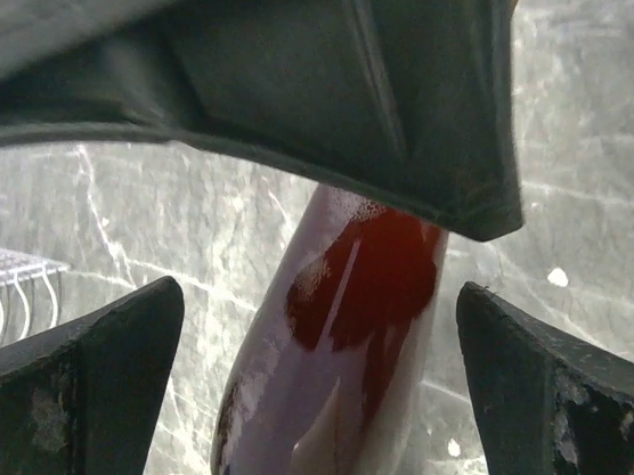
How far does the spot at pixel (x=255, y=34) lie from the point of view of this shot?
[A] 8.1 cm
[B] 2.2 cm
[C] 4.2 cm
A
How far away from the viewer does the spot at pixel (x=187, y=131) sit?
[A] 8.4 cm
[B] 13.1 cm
A
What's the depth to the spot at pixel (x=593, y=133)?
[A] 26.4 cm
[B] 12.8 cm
A
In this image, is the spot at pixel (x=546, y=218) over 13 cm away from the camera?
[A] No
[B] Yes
B
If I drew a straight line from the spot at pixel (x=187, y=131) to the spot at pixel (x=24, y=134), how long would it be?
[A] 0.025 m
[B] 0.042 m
A
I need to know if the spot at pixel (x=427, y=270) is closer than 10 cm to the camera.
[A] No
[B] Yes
A
